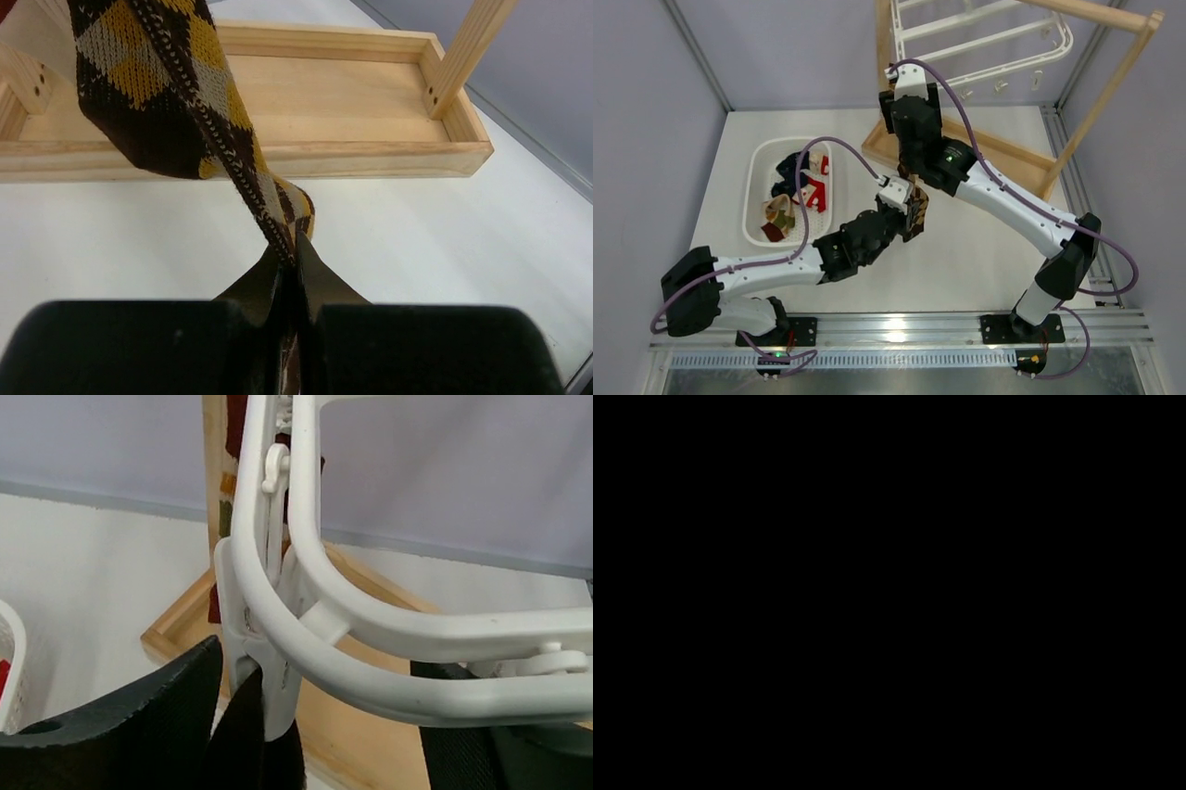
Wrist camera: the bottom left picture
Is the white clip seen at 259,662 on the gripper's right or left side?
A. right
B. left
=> B. left
